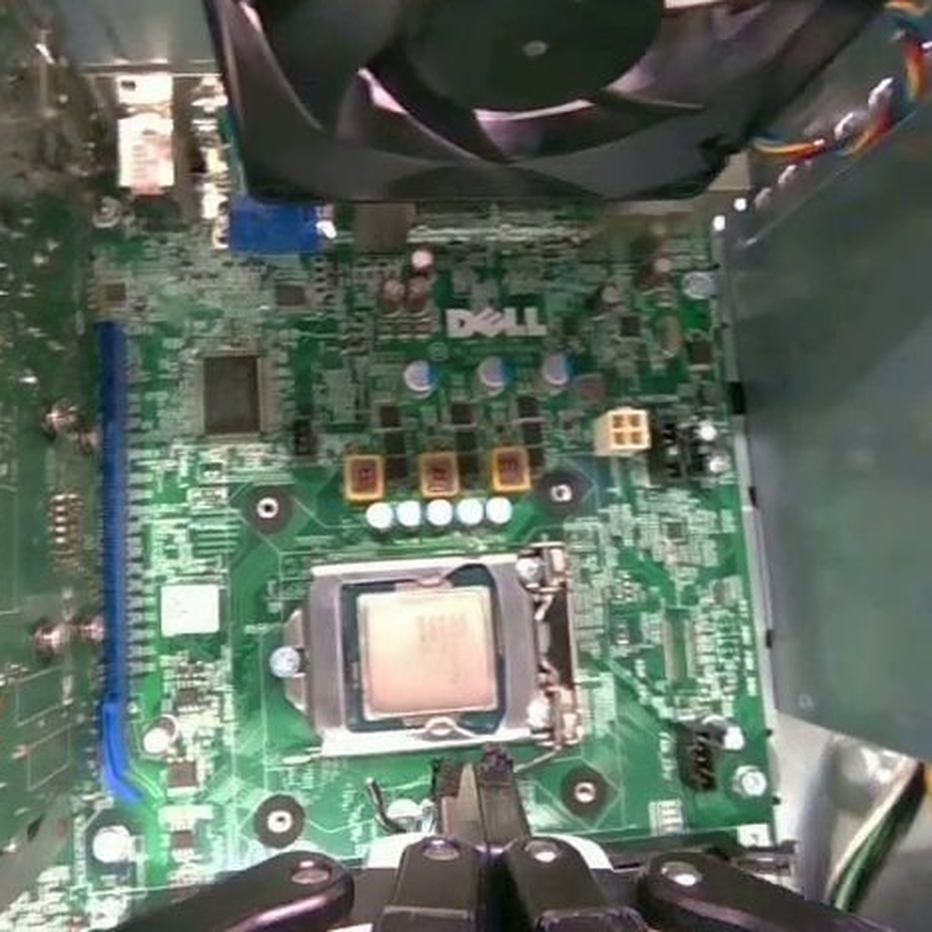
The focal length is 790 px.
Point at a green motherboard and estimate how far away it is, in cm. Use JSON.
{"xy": [624, 576], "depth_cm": 20.6}
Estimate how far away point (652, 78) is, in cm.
15.0
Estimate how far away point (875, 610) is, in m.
0.17
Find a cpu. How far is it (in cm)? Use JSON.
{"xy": [427, 654], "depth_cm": 19.1}
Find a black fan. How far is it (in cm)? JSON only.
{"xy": [463, 76], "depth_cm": 12.0}
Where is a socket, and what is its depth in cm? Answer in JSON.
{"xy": [315, 662], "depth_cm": 19.2}
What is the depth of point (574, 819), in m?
0.20
